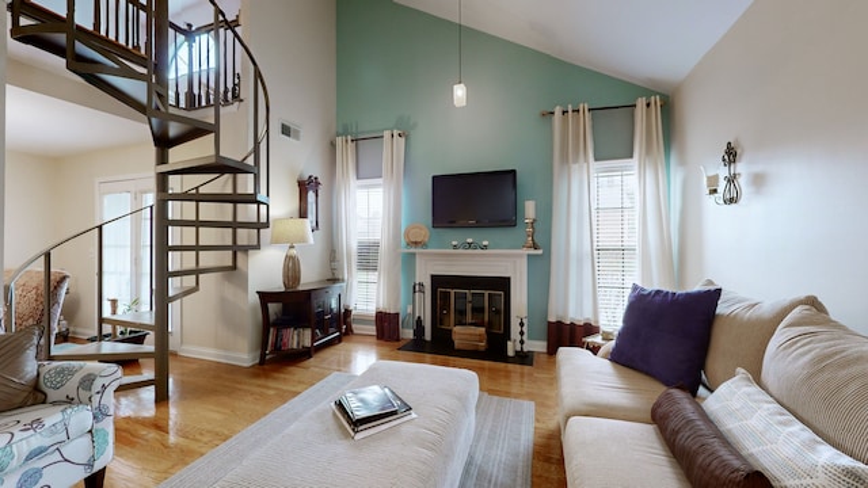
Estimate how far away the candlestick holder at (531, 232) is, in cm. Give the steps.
Endpoints: (531, 218), (531, 249)
Real size ≈ 33.8 cm
Size in the image = 249 - 218 = 31 px
Focal length ≈ 340 px
Distance = focal length · real size / size in the image = 340 · 33.8 / 31 = 370.7 cm
